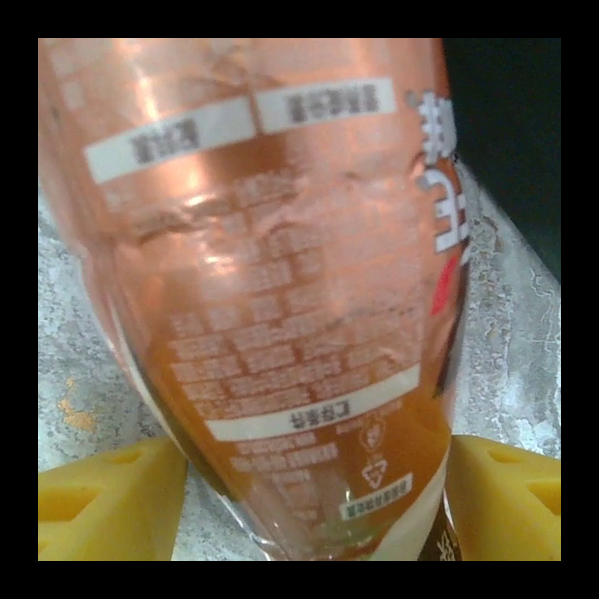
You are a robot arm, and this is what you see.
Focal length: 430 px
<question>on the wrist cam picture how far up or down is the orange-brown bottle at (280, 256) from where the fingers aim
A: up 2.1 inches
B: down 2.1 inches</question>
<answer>A: up 2.1 inches</answer>
